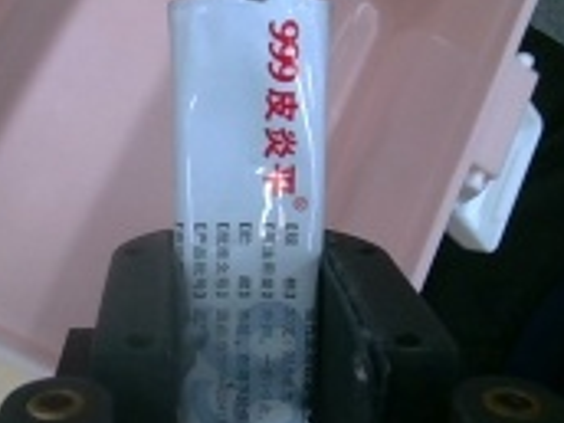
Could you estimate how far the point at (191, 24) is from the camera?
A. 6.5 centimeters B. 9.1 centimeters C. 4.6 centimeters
B. 9.1 centimeters
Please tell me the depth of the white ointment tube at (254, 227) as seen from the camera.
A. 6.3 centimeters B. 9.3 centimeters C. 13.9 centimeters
B. 9.3 centimeters
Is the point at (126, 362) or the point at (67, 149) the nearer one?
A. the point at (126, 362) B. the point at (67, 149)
A. the point at (126, 362)
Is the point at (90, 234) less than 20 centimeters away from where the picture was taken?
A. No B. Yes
A. No
